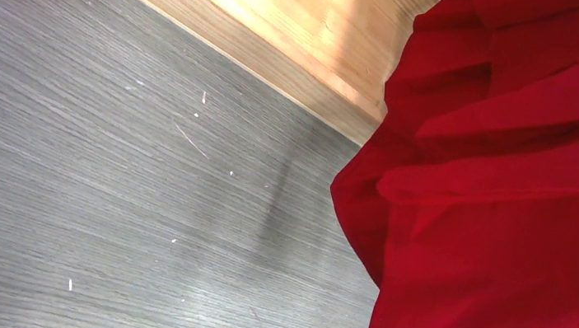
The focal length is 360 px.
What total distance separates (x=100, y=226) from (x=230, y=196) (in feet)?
0.32

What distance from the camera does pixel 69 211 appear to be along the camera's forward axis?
0.23 meters

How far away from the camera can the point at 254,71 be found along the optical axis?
0.30 m

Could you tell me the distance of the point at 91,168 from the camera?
9.39 inches

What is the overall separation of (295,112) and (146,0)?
5.74 inches

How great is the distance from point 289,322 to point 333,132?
0.20 meters

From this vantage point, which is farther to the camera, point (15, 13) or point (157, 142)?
point (157, 142)

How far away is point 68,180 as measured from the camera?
0.761ft

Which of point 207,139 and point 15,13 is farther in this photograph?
point 207,139

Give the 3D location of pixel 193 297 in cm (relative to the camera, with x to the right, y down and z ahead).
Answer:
(-7.8, 11.0, 29.1)

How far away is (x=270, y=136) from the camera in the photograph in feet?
1.04

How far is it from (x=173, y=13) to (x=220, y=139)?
0.10 meters

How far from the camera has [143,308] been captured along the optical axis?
0.27m

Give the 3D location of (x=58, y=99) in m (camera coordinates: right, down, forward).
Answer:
(-0.141, -0.039, 0.224)

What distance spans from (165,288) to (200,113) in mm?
138

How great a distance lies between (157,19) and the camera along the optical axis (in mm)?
253

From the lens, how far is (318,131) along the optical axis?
1.148 feet

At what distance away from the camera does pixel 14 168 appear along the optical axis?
21.6cm

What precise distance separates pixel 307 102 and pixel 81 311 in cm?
23.6

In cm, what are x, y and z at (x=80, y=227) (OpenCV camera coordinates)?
(-13.8, 4.2, 23.9)
